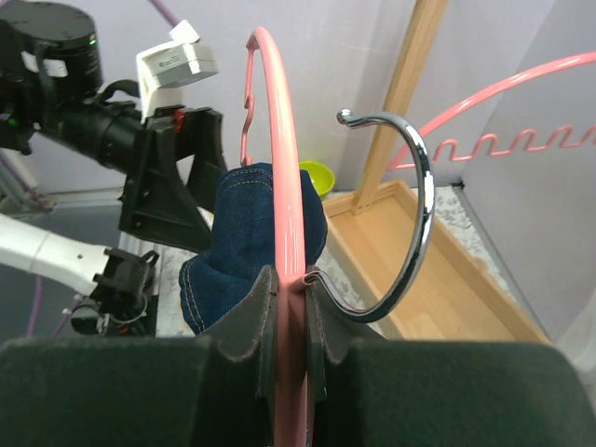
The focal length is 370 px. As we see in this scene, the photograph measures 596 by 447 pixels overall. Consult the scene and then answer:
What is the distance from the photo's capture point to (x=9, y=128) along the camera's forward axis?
30.3 cm

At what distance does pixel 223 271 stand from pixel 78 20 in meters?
0.225

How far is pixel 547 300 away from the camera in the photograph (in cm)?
72.0

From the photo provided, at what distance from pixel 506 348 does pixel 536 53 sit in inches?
34.28

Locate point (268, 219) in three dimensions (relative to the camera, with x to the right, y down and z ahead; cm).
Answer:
(-1.9, -0.5, 23.8)

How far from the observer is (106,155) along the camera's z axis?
31.6cm

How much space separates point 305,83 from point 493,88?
42.1 cm

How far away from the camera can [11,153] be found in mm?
724

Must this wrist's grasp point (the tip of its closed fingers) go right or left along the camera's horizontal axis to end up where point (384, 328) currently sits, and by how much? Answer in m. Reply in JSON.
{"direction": "right", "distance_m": 0.158}

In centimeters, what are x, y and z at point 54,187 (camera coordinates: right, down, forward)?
(-55.1, -9.0, 81.9)

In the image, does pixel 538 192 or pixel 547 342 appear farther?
pixel 538 192

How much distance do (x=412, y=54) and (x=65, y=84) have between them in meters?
0.467

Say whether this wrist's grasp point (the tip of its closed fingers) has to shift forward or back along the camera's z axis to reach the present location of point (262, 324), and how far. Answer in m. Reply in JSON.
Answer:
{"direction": "back", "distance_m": 0.062}

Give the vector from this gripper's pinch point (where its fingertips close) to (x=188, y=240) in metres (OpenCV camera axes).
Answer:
(-0.094, -0.008, 0.168)

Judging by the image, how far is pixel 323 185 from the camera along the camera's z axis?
0.847 meters

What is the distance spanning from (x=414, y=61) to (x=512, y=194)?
0.412 m

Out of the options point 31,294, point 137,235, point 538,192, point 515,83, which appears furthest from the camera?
point 538,192

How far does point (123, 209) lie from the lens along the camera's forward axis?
304 mm

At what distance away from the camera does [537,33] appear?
691 mm

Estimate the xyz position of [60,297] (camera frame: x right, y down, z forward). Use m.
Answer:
(-0.437, 0.129, 0.666)

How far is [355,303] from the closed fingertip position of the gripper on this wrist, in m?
0.583

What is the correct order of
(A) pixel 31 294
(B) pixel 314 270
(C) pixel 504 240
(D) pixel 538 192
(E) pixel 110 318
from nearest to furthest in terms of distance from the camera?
(B) pixel 314 270 → (E) pixel 110 318 → (A) pixel 31 294 → (D) pixel 538 192 → (C) pixel 504 240

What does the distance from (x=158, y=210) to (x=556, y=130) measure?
0.700 m

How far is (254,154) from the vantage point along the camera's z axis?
0.827 metres

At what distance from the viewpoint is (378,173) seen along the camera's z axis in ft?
2.463

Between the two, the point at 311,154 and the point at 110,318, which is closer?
the point at 110,318

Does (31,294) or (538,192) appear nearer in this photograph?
(31,294)
